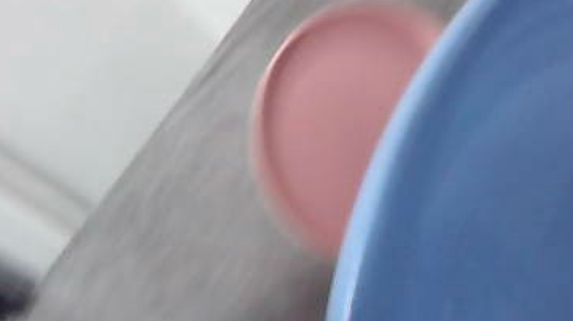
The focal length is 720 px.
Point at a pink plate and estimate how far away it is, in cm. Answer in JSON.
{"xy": [335, 80], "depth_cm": 54.3}
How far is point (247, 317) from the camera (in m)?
0.662
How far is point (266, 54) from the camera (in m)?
0.916
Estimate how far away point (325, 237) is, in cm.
52.5
